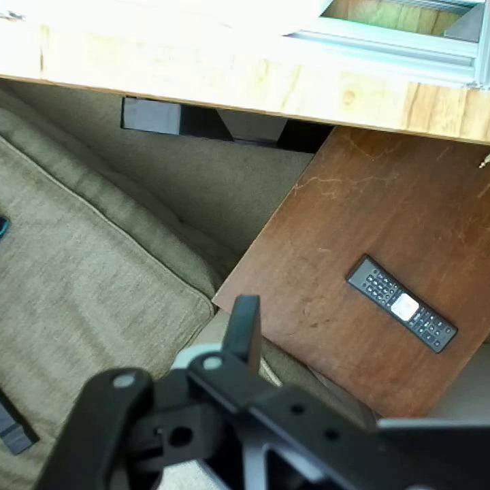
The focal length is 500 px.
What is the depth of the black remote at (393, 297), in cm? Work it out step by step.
Actual size ≈ 18.6 cm
Endpoints: (356, 267), (449, 341)
Size in pixels = √((449 - 356)² + (341 - 267)²) = 119 px
Depth = focal length × actual size / size in pixels = 500 × 18.6 / 119 = 78.2 cm
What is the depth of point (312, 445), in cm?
8.1
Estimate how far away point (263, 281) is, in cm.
75.1
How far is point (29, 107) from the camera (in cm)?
104.9
